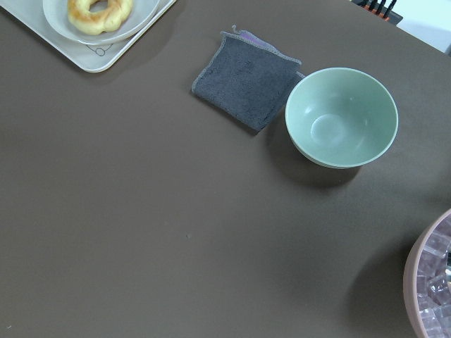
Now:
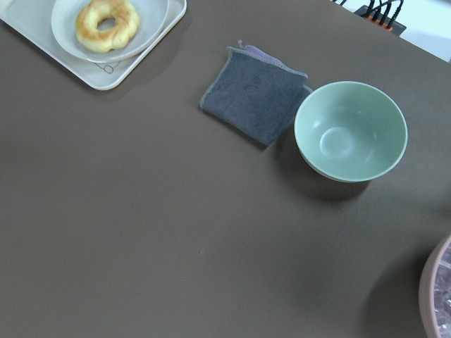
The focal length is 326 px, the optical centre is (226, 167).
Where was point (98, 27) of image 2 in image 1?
[90, 9]
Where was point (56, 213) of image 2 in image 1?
[45, 195]
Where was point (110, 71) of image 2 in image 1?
[101, 53]
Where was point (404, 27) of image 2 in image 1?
[401, 17]
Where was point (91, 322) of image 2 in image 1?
[79, 303]
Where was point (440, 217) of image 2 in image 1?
[428, 206]
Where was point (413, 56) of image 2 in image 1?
[407, 45]
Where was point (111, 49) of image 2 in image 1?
[103, 31]
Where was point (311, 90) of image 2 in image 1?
[303, 76]
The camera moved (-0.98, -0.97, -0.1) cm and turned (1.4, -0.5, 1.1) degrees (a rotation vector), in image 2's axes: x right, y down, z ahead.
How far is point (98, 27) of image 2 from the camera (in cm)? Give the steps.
In image 1: (90, 9)
Lens distortion: small
Corrected for the turn = (90, 9) rotated by (-1.4, 0.5, -1.1) degrees = (92, 22)
Shift in x = 92 − 98 = -6 px, too small to triangulate
Estimated depth ≈ 54.5 cm
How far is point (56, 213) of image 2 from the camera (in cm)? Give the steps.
In image 1: (45, 195)
Lens distortion: small
Corrected for the turn = (45, 195) rotated by (-1.4, 0.5, -1.1) degrees = (49, 206)
Shift in x = 49 − 56 = -7 px, too small to triangulate
Estimated depth ≈ 46.1 cm
